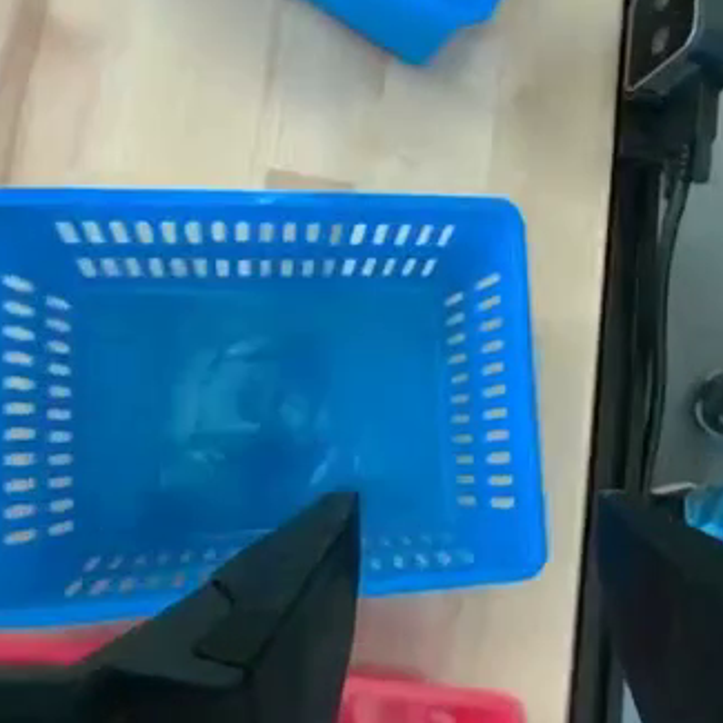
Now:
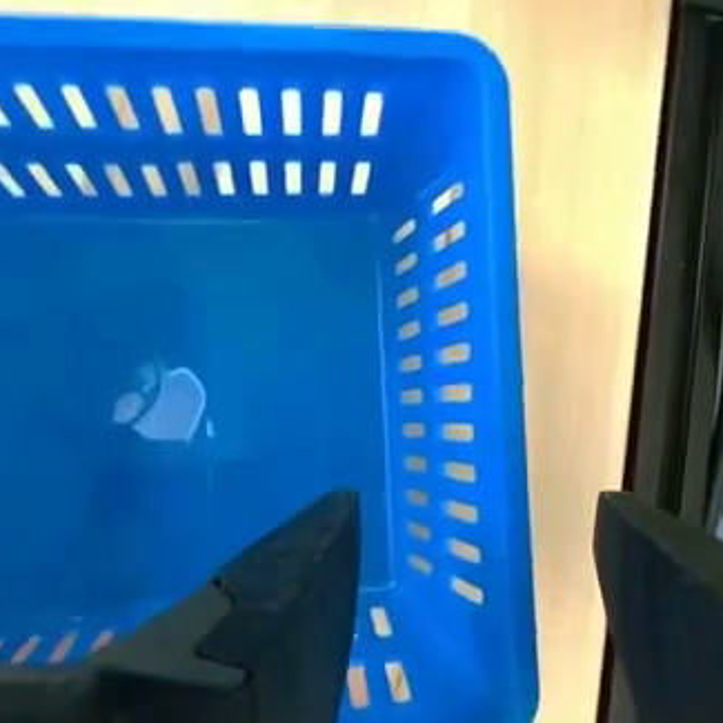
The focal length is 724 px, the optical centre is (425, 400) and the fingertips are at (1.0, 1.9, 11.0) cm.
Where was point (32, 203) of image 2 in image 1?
[228, 281]
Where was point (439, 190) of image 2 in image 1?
[481, 276]
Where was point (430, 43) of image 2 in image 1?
[476, 202]
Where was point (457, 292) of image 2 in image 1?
[494, 335]
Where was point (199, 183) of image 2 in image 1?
[331, 270]
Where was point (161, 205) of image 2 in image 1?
[305, 281]
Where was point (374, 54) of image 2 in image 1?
[441, 208]
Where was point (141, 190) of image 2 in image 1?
[296, 273]
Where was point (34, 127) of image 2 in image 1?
[234, 242]
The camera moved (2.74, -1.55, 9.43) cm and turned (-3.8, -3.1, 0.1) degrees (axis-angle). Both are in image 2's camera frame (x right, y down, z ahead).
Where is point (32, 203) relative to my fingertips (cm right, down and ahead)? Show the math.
In image 1: (228, 281)
Lens distortion: small
With the camera's turn undone = (228, 281) rotated by (3.8, 3.1, -0.1) degrees = (267, 233)
Parallax in x = 267 − 32 = 235 px
Pixels from centre = 267 − 425 = -158 px
Depth = (focal length × move right − pixels from centre × move ahead) ÷ parallax = (724 × 2.74 − (-158) × 9.43) ÷ 235 = (1983.76 − (-1489.94)) ÷ 235 = 3473.7 ÷ 235 = 14.8 cm
Right of the camera = (x − centre x) × depth ÷ focal length = (32 − 425) × 14.8 ÷ 724 = -8.0 cm
Down from the camera = (y − centre y) × depth ÷ focal length = (203 − 400) × 14.8 ÷ 724 = -4.0 cm
From the fingertips = (right, down, depth) − fingertips = (-8.0, -4.0, 14.8) − (1.0, 1.9, 11.0) = (-9.0, -5.9, 3.8) cm
Would closing now pinch that exact spot? no
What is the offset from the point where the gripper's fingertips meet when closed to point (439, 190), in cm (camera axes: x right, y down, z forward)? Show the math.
In image 1: (481, 276)
Lens distortion: small
With the camera's turn undone = (481, 276) rotated by (3.8, 3.1, -0.1) degrees = (521, 225)
Parallax in x = 521 − 439 = 82 px
Pixels from centre = 521 − 425 = 96 px
Depth = (focal length × move right − pixels from centre × move ahead) ÷ parallax = (724 × 2.74 − 96 × 9.43) ÷ 82 = (1983.76 − 905.28) ÷ 82 = 1078.48 ÷ 82 = 13.2 cm
Right of the camera = (x − centre x) × depth ÷ focal length = (439 − 425) × 13.2 ÷ 724 = 0.3 cm
Down from the camera = (y − centre y) × depth ÷ focal length = (190 − 400) × 13.2 ÷ 724 = -3.8 cm
From the fingertips = (right, down, depth) − fingertips = (0.3, -3.8, 13.2) − (1.0, 1.9, 11.0) = (-0.7, -5.7, 2.2) cm
Would closing now pinch that exact spot? no
